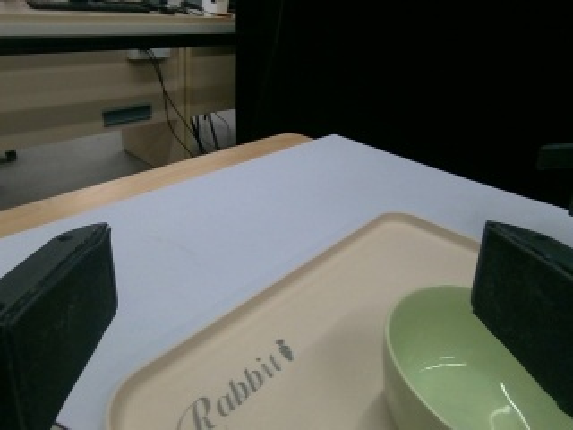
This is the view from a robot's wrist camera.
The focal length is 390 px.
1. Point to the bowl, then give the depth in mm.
(462, 377), 267mm
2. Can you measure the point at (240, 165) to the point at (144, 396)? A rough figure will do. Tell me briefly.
380mm or so.
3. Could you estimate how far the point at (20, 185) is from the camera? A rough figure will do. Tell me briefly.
Roughly 1604mm.
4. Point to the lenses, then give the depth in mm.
The camera can't see the lenses from here.
